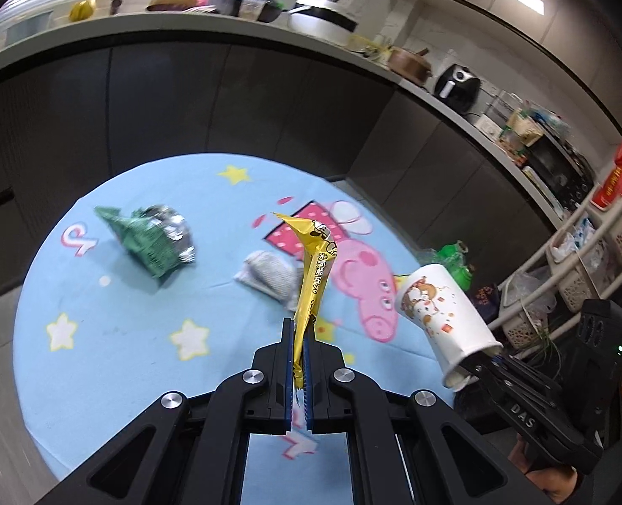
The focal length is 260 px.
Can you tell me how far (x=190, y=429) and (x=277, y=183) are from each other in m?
0.389

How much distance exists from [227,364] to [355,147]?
4.945 ft

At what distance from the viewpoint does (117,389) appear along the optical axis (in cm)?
15.1

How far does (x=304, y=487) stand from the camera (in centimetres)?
15.7

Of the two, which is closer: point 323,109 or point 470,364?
point 470,364

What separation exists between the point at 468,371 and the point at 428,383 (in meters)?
0.161

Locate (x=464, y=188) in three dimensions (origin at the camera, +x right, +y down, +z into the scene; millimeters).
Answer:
(809, -343, 1174)

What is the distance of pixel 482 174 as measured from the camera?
1.074m

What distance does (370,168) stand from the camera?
154.5cm

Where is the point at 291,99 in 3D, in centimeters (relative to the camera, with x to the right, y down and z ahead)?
(-6.7, -59.1, 87.7)

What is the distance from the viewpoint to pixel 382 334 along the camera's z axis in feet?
0.979

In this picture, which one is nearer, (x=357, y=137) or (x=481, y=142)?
(x=481, y=142)

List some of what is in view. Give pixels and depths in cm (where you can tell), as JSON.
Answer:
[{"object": "yellow snack wrapper", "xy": [314, 268], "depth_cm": 13.1}, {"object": "white rack", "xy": [579, 259]}, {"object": "round table", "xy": [105, 361], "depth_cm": 16.0}, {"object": "grey-white sachet", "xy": [268, 276], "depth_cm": 26.2}]

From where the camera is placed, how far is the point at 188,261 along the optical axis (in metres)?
0.253

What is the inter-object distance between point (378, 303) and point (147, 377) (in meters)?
0.280

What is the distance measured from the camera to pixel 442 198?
50.57 inches

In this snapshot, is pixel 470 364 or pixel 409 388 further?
pixel 409 388

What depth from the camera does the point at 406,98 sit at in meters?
1.201
